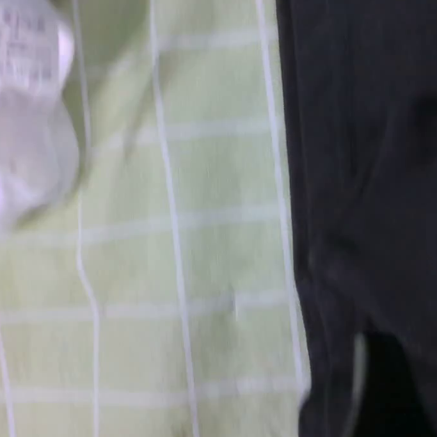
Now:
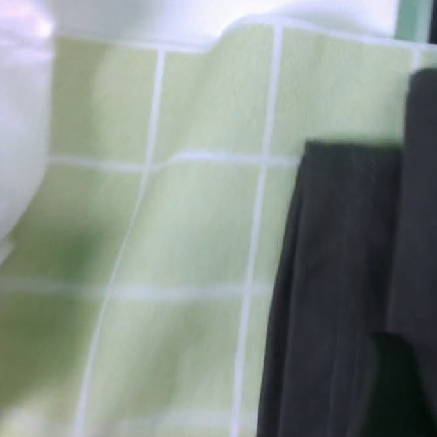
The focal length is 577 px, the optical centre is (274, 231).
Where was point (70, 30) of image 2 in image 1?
out of view
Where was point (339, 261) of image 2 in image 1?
out of view
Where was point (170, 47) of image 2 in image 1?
out of view
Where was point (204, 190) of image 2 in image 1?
out of view
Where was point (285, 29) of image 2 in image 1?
out of view
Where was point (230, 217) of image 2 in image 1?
out of view
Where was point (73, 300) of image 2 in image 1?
out of view
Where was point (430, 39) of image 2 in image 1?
out of view
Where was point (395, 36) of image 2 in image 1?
out of view
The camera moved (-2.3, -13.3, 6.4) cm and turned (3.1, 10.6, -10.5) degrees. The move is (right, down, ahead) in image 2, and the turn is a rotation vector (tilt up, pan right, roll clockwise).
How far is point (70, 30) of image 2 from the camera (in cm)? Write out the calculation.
Match in image 1: out of view, so can't triangulate
Depth ≈ 18.1 cm
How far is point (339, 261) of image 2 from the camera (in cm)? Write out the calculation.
Match in image 1: out of view, so can't triangulate
Depth ≈ 17.5 cm
